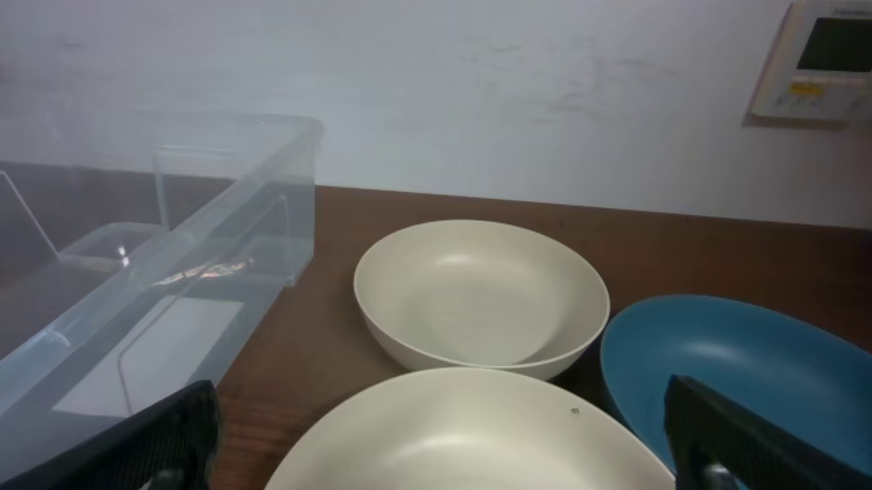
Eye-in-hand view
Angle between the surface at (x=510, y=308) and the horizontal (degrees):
2
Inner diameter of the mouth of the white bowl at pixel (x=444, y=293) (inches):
7.5
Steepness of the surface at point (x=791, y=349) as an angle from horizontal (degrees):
63
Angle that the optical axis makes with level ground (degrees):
30
